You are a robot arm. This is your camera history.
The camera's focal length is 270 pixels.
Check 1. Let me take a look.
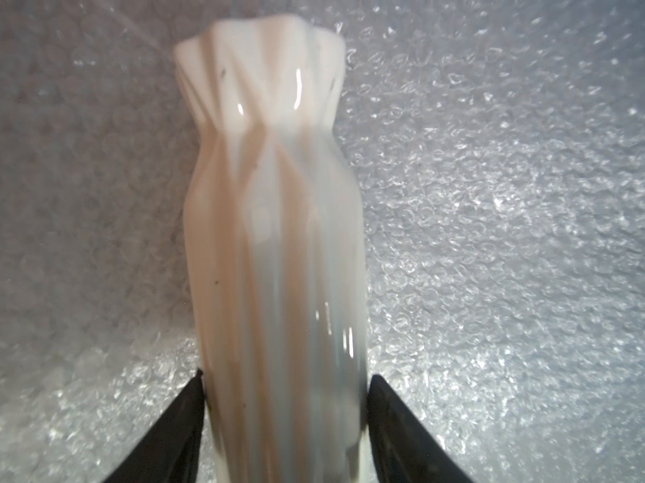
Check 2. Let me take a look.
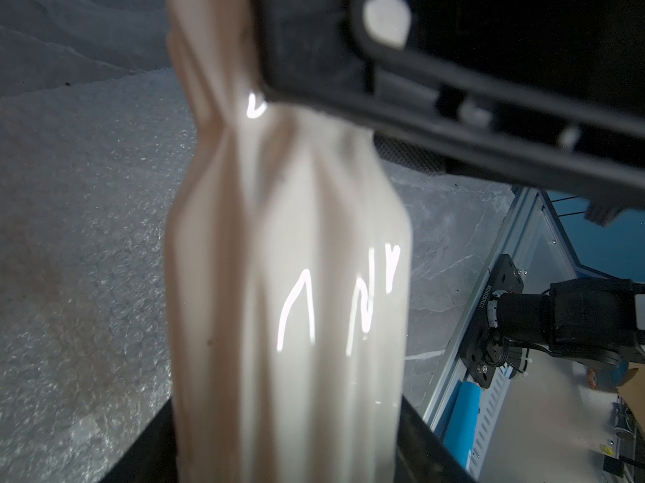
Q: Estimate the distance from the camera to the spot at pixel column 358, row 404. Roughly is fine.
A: 0.06 metres
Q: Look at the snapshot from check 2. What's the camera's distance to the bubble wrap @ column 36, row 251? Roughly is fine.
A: 0.15 metres
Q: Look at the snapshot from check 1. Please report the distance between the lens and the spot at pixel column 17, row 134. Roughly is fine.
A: 0.09 metres
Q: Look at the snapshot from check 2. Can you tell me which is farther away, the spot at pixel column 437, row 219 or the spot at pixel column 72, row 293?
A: the spot at pixel column 437, row 219
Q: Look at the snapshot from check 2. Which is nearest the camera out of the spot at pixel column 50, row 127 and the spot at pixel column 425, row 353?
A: the spot at pixel column 50, row 127
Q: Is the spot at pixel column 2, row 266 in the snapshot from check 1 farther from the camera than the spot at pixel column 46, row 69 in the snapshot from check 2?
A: no
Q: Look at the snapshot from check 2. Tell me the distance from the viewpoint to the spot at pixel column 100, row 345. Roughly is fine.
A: 0.16 metres
